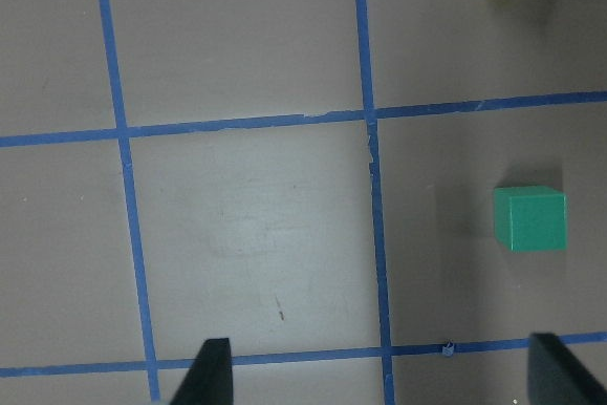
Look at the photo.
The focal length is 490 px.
The green cube is roughly 62 mm across.
